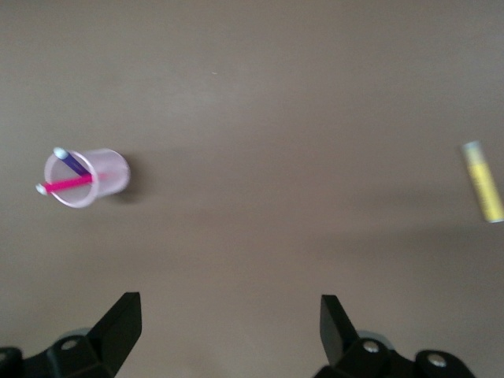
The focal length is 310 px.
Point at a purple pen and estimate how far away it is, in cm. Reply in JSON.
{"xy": [61, 153], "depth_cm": 45.7}
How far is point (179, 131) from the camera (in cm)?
53.4
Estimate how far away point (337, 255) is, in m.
0.529
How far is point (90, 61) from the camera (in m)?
0.536
